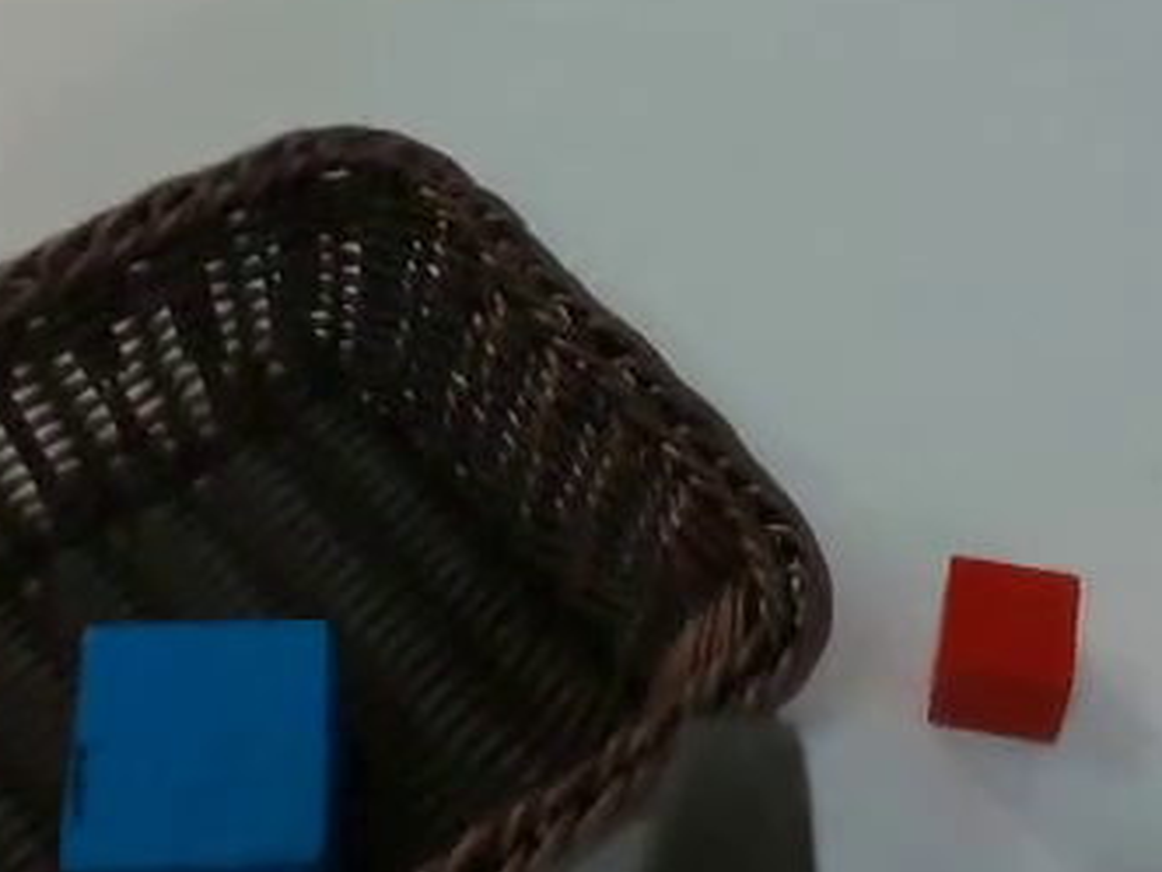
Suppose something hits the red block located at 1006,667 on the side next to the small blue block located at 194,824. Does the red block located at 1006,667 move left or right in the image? right
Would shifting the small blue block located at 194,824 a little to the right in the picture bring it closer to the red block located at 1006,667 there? yes
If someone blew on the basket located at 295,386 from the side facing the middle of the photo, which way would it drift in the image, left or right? left
